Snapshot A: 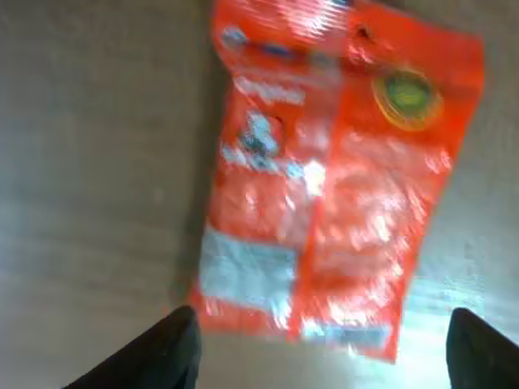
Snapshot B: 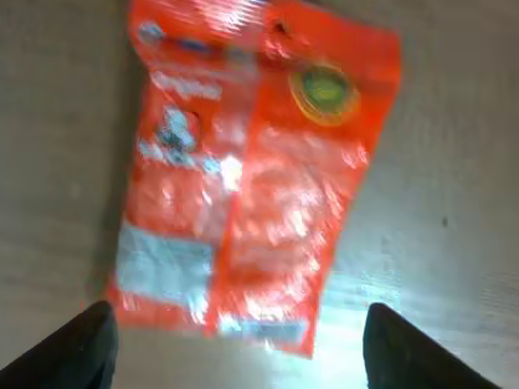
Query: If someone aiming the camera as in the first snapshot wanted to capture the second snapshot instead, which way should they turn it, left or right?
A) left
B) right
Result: B
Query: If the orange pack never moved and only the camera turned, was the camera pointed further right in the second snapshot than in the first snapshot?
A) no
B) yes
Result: B
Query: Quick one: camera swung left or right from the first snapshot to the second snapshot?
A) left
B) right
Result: B
